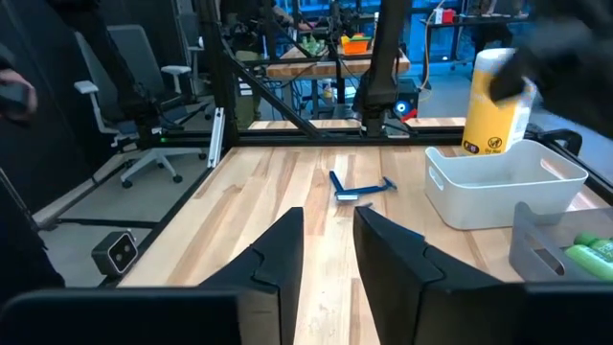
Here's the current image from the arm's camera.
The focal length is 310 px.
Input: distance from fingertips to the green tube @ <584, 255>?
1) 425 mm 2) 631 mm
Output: 1
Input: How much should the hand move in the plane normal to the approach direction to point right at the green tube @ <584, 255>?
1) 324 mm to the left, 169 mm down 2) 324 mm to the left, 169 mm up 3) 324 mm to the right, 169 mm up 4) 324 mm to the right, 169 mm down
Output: 4
